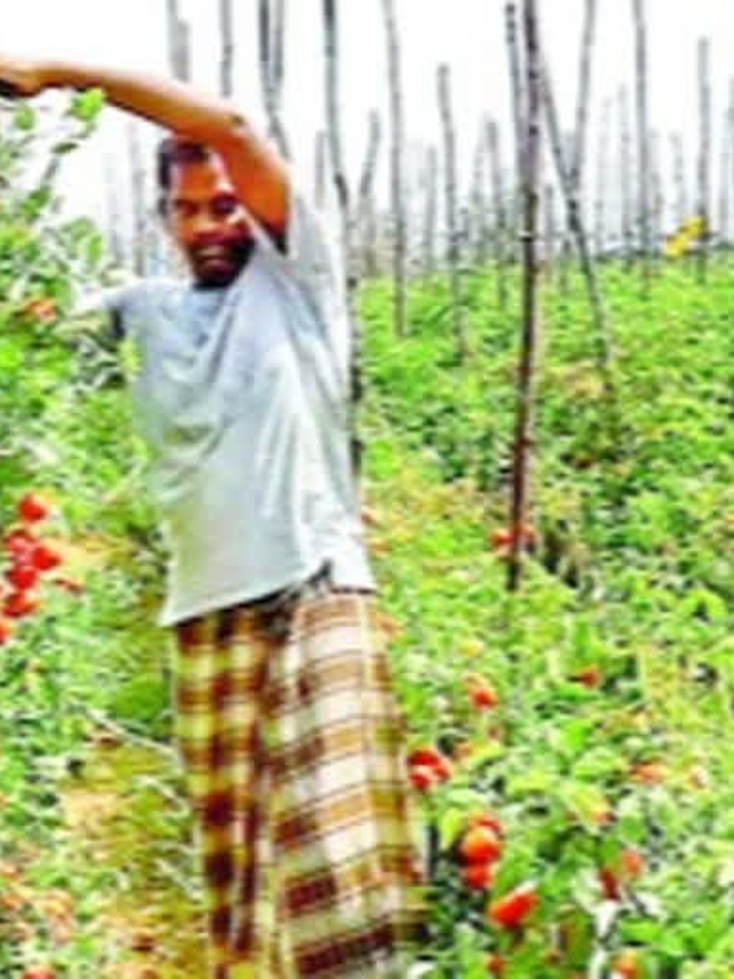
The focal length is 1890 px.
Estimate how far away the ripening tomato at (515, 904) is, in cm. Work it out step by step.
Edges: (489, 918), (536, 888)
Real size ≈ 5.9 cm
Size in the image = √((536 − 489)² + (918 − 888)²) = 56 px
Depth = focal length × real size / size in the image = 1890 × 5.9 / 56 = 199.1 cm
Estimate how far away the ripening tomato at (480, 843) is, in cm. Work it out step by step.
Edges: (458, 845), (502, 845)
Real size ≈ 4.9 cm
Size in the image = 502 − 458 = 44 px
Depth = focal length × real size / size in the image = 1890 × 4.9 / 44 = 210.5 cm
